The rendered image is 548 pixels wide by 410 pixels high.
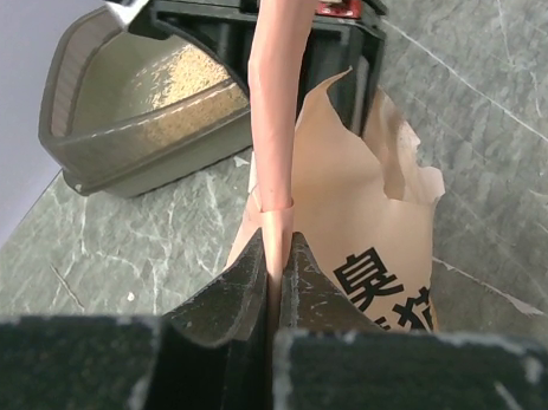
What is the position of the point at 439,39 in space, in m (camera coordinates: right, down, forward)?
(0.158, -0.158, 0.425)

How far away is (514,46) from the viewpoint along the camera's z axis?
1.247 feet

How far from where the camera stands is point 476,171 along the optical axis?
35.1 centimetres

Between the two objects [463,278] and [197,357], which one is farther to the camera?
[463,278]

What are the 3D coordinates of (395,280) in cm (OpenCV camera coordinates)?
(4.8, 3.0, 18.0)

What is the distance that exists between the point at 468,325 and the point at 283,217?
0.781ft

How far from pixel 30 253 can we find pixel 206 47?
507 millimetres

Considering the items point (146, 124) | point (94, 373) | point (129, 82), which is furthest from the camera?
point (129, 82)

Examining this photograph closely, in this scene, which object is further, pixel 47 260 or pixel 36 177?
pixel 36 177

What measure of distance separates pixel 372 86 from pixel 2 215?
613 millimetres

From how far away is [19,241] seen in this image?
64.2 cm

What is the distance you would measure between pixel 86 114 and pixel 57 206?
0.133m

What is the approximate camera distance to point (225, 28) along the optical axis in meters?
0.212

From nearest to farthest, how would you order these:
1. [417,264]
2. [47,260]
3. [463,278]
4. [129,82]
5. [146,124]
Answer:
[417,264], [463,278], [146,124], [47,260], [129,82]

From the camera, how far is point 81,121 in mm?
580

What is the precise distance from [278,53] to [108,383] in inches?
3.78

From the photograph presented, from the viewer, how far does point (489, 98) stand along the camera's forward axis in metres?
0.372

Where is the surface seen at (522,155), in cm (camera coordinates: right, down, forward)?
(18.8, -3.8, 33.7)

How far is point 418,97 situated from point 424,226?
259 mm

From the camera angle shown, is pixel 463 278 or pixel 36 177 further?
pixel 36 177

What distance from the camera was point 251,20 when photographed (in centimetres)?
20.2

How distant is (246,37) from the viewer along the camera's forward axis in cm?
21.6

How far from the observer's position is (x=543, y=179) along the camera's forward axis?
32.2cm
